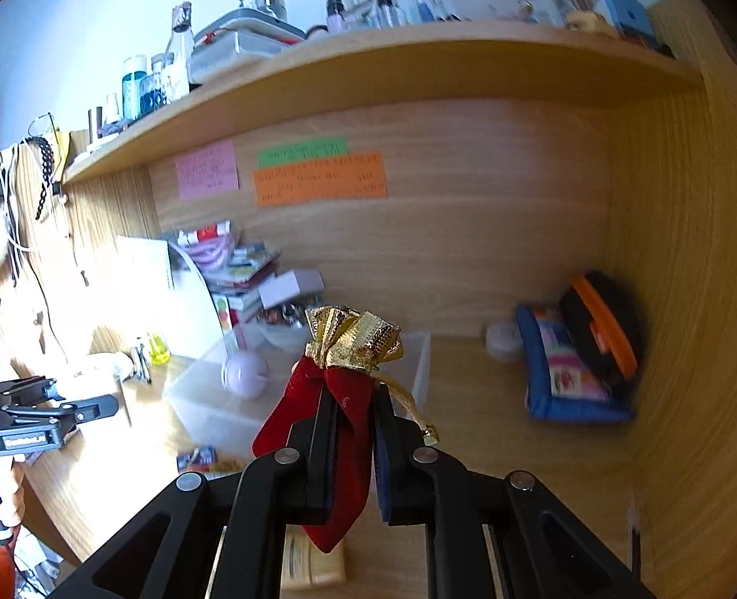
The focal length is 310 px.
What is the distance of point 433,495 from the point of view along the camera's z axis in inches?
2.37

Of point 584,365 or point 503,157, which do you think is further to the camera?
point 503,157

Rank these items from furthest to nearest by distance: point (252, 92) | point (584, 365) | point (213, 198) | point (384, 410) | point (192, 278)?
1. point (213, 198)
2. point (192, 278)
3. point (584, 365)
4. point (252, 92)
5. point (384, 410)

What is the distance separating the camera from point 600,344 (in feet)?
0.827

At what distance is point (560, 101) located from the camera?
0.280 metres

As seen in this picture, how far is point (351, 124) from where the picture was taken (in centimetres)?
37.9

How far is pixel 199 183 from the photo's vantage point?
0.474 metres

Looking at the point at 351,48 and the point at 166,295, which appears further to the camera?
the point at 166,295

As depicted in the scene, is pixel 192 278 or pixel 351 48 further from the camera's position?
pixel 192 278

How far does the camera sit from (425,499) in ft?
0.203

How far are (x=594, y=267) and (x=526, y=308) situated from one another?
123mm

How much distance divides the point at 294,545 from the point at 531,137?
19.43 inches

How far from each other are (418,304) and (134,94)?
1.722ft

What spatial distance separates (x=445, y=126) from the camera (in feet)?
1.155

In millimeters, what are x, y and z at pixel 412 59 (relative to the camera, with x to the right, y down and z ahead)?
(37, -185, 190)

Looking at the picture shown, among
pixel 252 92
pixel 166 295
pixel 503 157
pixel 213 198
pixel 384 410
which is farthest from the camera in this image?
pixel 213 198

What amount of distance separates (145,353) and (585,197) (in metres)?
0.747

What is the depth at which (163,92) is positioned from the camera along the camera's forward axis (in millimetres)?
242

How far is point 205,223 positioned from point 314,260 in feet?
0.742

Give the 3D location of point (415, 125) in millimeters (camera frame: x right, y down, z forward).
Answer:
(63, -227, 362)

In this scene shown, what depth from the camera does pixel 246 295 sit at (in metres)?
0.431

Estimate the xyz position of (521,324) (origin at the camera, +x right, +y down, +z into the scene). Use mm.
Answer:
(207, 32, 388)

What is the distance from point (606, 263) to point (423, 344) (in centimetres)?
29.4
